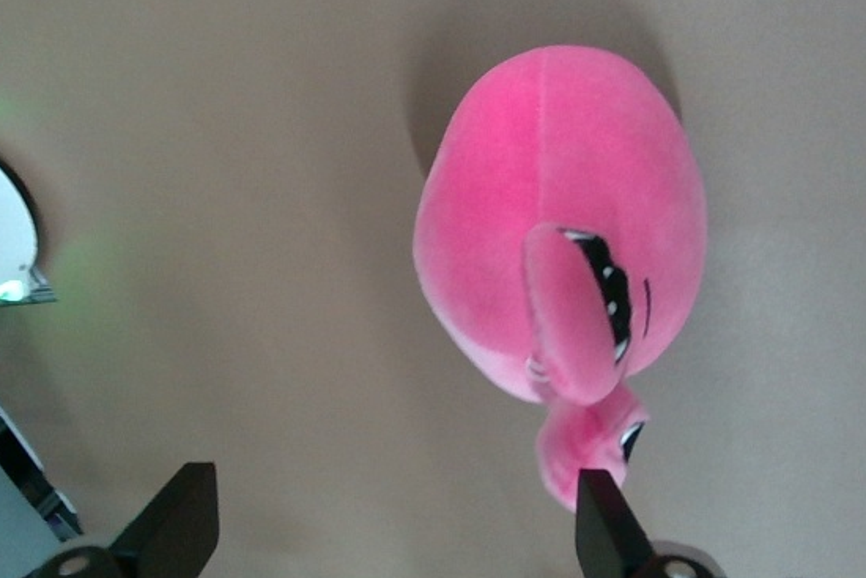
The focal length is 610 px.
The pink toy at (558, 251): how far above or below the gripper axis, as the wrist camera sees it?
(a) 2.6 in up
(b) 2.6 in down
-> (a)
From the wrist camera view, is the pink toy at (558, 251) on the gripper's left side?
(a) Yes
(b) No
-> (b)
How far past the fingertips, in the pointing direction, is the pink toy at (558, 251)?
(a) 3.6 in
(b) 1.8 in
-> (b)
